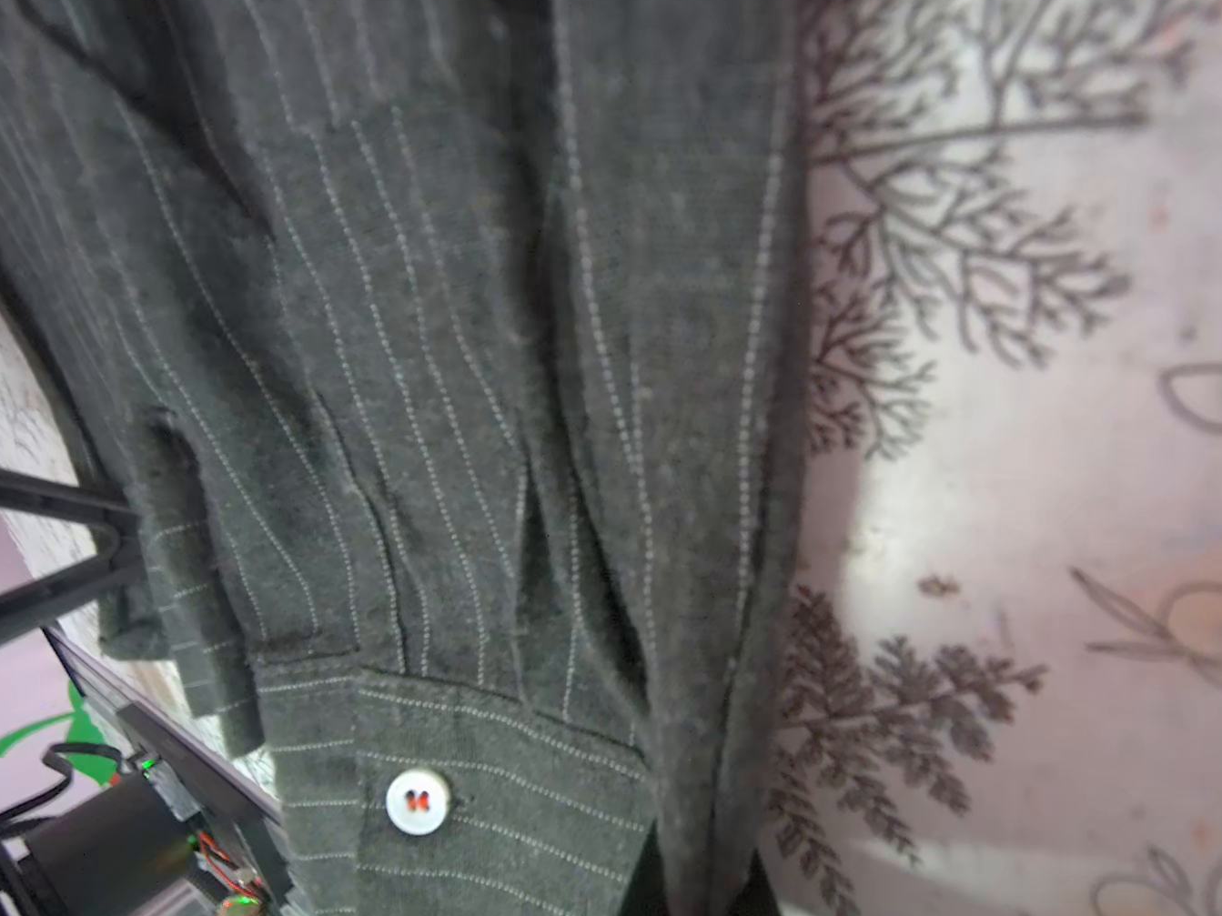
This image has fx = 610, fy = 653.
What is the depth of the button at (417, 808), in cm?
11.8
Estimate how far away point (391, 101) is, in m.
0.065
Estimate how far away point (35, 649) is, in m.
0.524
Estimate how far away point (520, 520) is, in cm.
8.5
